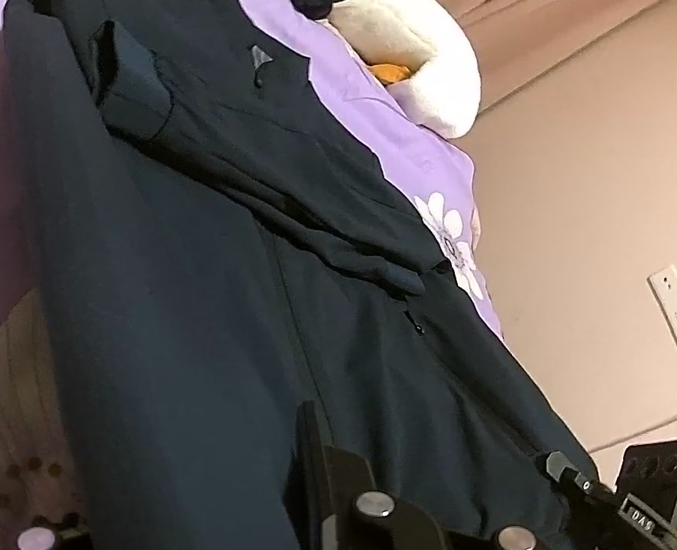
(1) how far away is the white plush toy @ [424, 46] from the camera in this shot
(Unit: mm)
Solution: The depth is 838 mm.
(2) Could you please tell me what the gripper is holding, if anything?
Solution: Nothing that can be seen
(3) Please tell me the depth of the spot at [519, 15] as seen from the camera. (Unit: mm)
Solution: Depth: 1377 mm.
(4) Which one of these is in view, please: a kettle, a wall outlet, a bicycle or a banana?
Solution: Outlet
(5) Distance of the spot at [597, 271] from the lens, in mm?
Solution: Maybe 1230 mm.
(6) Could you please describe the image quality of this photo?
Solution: The photo is a little soft and grainy, but the main things are easy to make out.
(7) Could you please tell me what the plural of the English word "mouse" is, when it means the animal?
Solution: Mice
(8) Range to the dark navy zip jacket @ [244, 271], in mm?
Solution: Maybe 281 mm.
